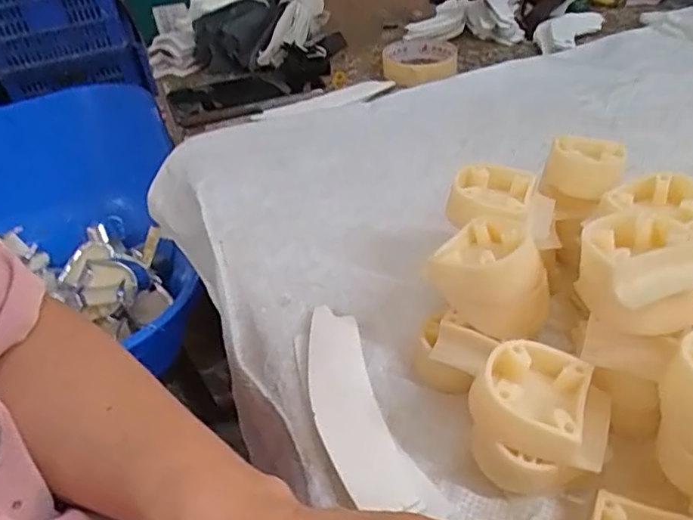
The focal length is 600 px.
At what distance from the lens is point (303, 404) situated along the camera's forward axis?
1.120ft

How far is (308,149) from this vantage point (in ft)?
1.810

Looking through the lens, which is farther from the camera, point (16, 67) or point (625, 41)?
point (16, 67)

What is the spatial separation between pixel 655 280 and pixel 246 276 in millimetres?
273

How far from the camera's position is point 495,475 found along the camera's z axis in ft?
0.899

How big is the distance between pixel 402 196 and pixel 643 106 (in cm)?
28.4

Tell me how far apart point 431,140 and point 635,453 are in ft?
1.122

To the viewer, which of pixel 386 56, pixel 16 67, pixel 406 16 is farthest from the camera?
pixel 16 67

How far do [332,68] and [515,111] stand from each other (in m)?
0.229

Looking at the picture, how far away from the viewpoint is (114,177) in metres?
0.907

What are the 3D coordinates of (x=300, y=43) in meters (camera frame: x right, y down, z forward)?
(-0.052, -0.248, 0.691)

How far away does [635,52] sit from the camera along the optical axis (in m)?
0.663

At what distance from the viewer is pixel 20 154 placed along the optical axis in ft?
2.985

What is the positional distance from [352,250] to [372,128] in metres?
0.184

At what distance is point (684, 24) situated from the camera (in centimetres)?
70.6

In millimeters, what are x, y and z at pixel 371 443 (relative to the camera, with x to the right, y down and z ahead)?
(13, 94, 306)

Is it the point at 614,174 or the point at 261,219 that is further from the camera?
the point at 261,219

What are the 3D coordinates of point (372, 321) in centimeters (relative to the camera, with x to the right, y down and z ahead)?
(1.7, 4.0, 38.6)

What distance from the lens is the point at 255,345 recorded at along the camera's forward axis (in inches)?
15.26

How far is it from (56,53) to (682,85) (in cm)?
182.5

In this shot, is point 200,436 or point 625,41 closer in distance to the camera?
point 200,436

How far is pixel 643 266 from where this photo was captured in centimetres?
25.6

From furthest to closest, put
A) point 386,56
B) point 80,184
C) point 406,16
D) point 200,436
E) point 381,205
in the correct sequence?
point 80,184, point 406,16, point 386,56, point 381,205, point 200,436
